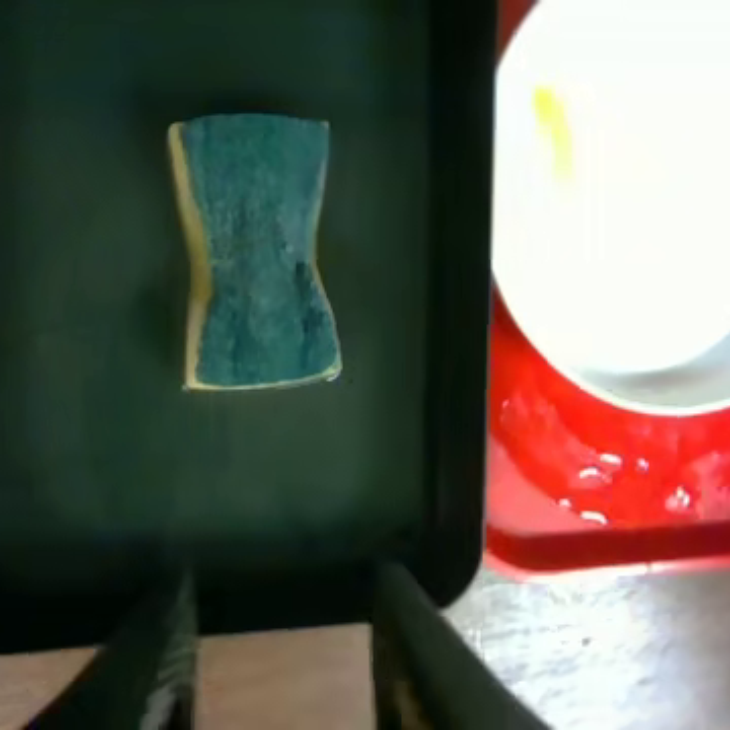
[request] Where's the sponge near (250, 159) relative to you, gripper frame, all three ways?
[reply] Move the gripper 0.013 m to the left, 0.038 m up and 0.155 m forward.
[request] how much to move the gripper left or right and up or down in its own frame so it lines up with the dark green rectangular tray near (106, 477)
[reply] To center the dark green rectangular tray near (106, 477) on the tool axis, the gripper moves 0.068 m to the left and 0.073 m down.
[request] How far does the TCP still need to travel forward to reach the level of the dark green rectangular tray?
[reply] About 0.131 m.
